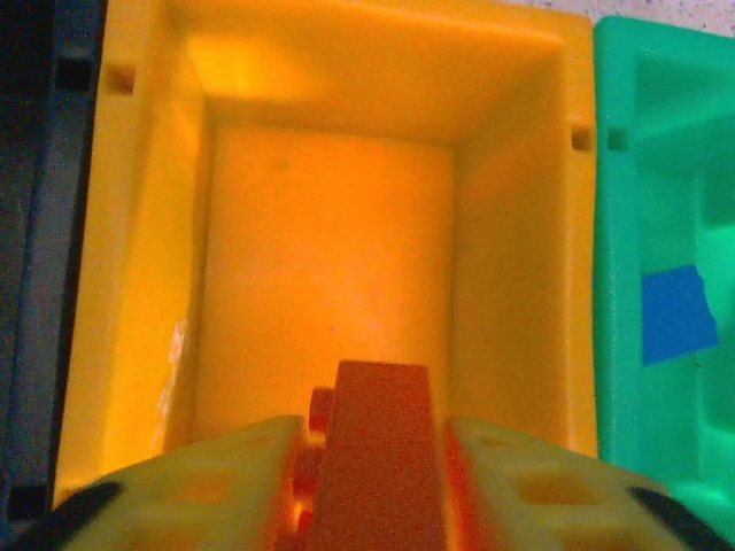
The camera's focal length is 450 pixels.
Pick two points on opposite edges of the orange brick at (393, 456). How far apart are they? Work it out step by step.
Actual size ≈ 1.9 cm
Edges: (324, 456), (436, 456)
Size in pixels = 436 − 324 = 112 px
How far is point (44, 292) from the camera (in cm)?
9.1
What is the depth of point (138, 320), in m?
0.10
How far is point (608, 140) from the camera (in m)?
0.12
